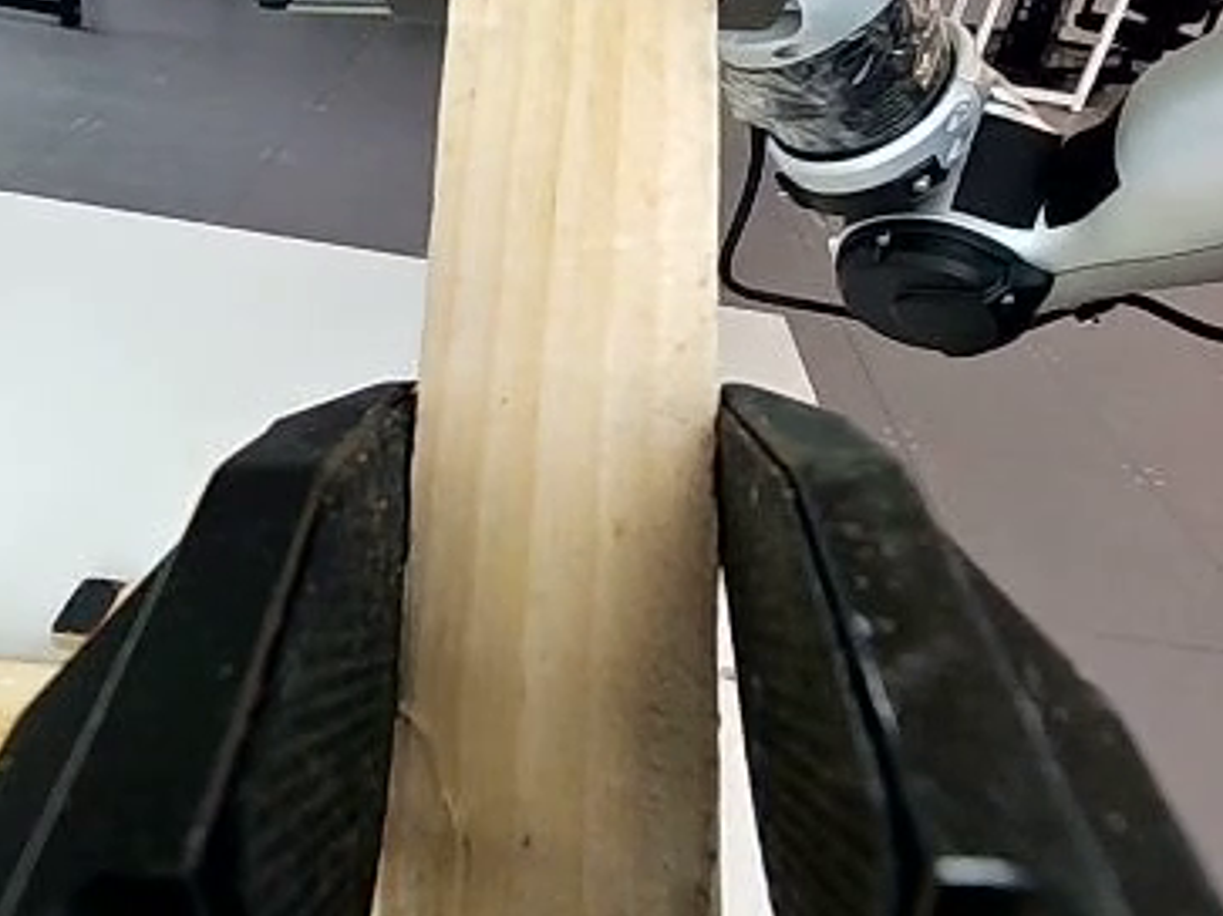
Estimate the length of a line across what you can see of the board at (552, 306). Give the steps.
Real size ~ 2.7 cm
Endpoints: (427, 306), (714, 306)
Size in pixels = 714 - 427 = 287 px
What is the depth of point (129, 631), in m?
0.062
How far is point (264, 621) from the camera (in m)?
0.061
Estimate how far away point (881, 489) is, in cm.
7.2
